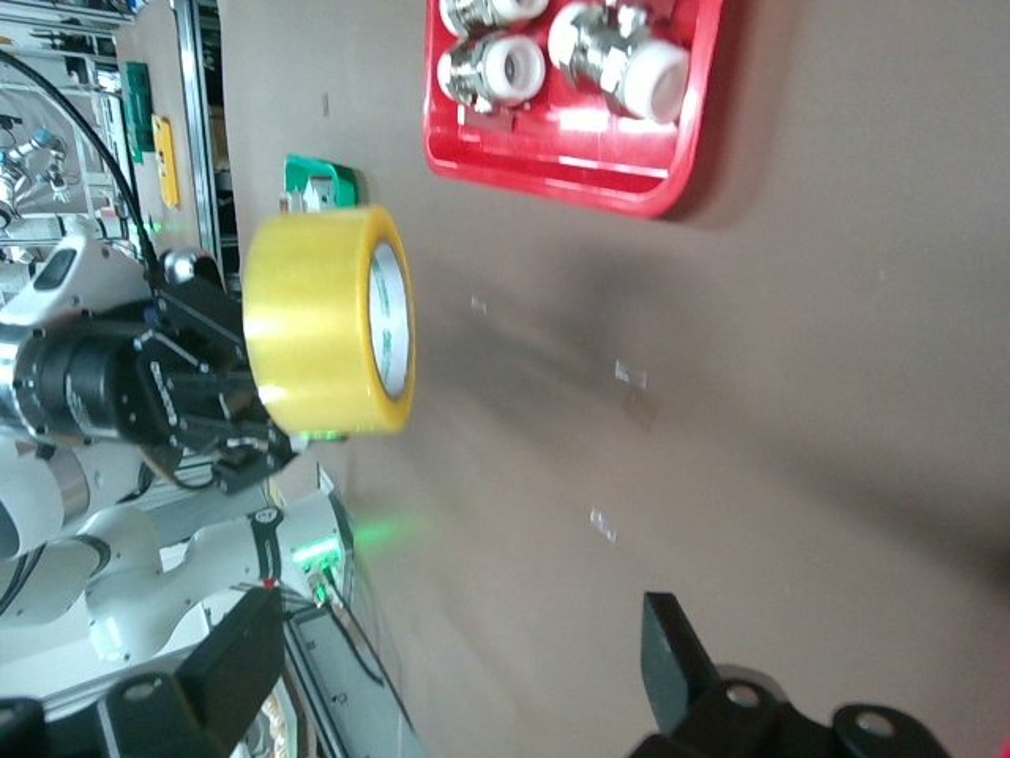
Query: If this photo were rotated 90 degrees clockwise, would the tape end up nearer the top or bottom?
Result: Top.
Query: Would the tape appear on the right or left if this photo were shown unmirrored?
Result: Left.
